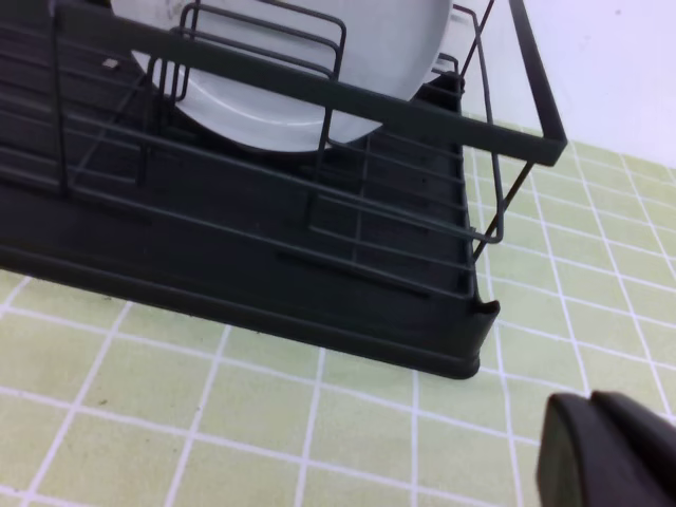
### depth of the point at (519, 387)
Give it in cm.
33.4cm.

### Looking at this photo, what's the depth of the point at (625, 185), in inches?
20.6in.

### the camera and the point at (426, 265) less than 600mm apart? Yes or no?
Yes.

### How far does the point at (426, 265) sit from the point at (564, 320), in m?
0.095m.

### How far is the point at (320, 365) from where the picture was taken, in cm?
30.9cm.

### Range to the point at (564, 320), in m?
0.383m.

